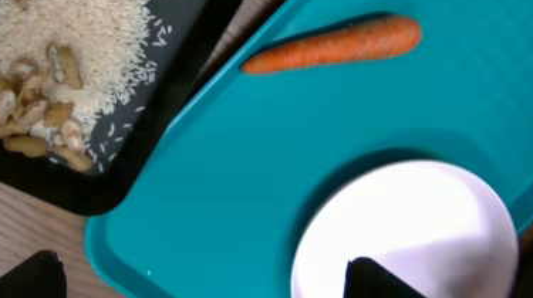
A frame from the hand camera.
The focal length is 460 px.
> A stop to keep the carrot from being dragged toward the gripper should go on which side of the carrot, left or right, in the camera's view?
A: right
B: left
B
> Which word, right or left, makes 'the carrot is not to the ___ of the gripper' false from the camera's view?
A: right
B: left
A
